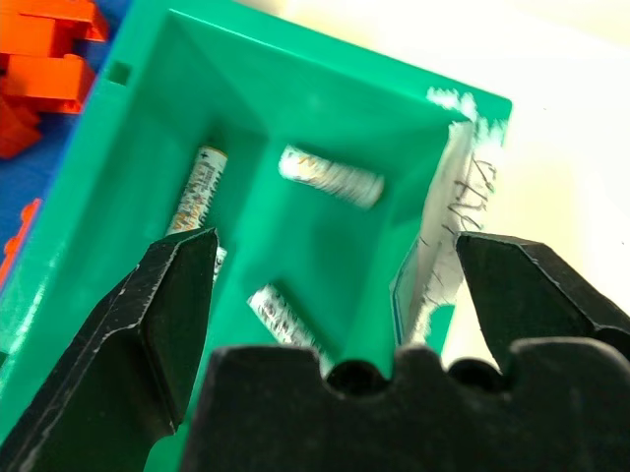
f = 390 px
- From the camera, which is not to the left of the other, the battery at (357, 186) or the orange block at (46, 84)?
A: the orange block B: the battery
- B
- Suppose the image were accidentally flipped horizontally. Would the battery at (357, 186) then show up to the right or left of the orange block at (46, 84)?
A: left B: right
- A
